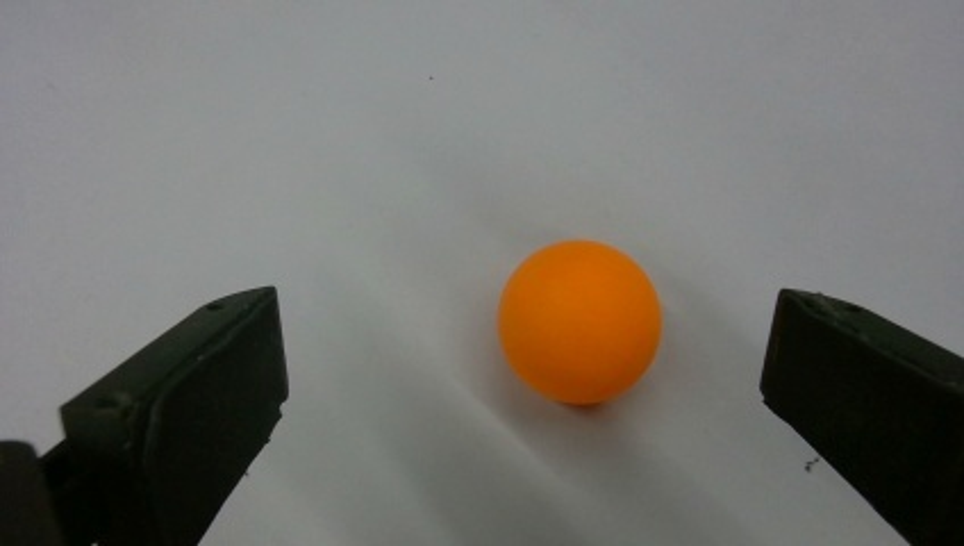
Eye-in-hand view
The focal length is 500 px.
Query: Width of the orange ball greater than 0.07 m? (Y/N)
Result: N
